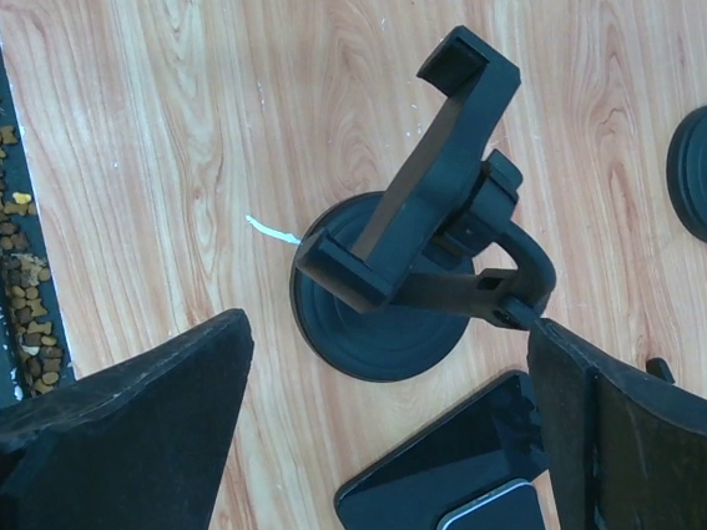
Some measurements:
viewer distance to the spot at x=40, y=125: 11.0 in
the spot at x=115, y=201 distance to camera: 11.3 in
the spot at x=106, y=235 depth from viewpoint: 11.3 in
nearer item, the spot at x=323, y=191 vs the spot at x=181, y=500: The spot at x=181, y=500
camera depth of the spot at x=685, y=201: 14.8 in
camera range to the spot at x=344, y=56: 12.5 in
